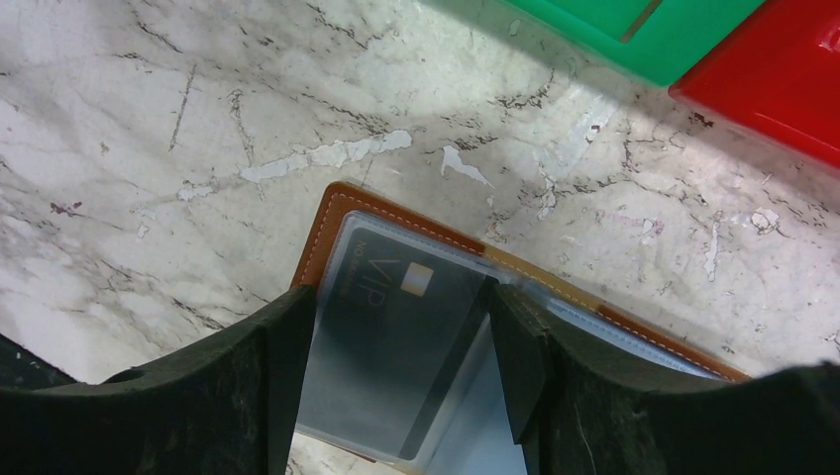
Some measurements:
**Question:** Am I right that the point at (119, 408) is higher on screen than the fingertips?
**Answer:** No.

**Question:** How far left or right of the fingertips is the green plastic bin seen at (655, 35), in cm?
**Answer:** For the green plastic bin seen at (655, 35): 5.7 cm to the right.

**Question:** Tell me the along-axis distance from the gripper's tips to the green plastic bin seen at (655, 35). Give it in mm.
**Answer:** 10 mm from the fingertips.

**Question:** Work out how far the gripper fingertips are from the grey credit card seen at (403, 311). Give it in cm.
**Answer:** I estimate 1.1 cm.

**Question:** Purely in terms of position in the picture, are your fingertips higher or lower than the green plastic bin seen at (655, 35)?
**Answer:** The fingertips are lower in the picture.

